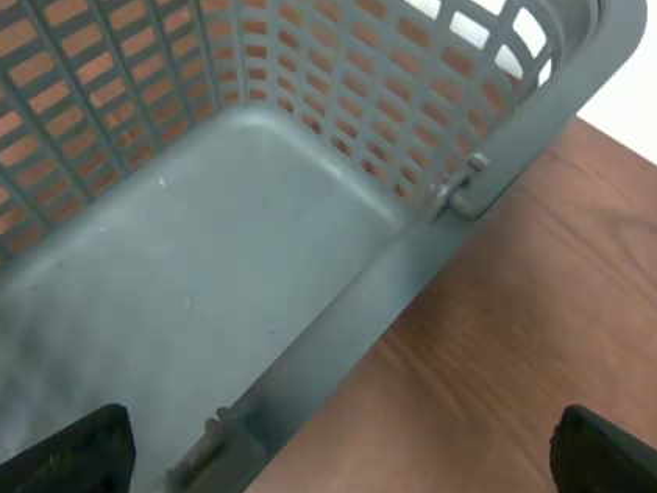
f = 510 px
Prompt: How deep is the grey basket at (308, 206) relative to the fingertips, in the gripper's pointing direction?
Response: Approximately 0.350 m.

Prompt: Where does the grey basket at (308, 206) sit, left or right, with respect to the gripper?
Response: Left.

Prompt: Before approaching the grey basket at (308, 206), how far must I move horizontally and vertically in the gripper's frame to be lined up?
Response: Left by 0.029 m; down by 0.088 m.

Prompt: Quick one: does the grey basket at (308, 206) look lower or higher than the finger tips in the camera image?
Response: Higher.

